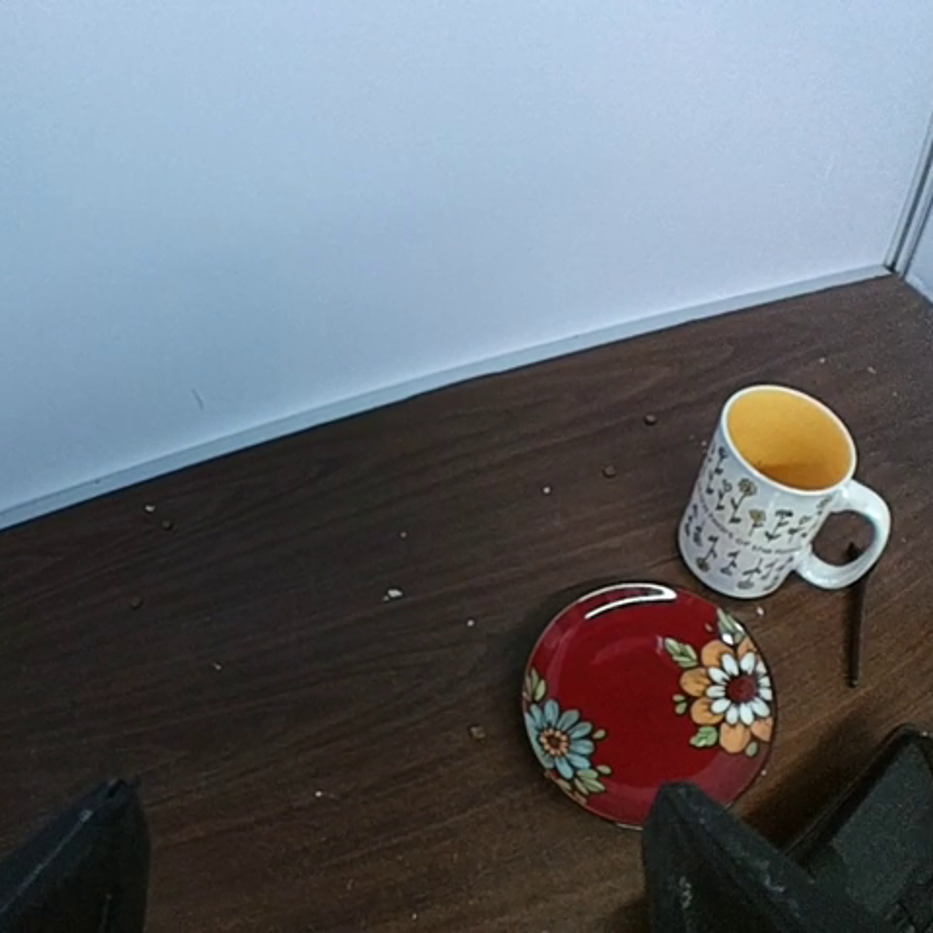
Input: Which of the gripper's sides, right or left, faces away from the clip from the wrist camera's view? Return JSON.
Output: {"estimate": "left"}
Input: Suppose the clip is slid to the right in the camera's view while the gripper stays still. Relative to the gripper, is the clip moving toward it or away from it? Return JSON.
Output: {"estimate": "away from it"}
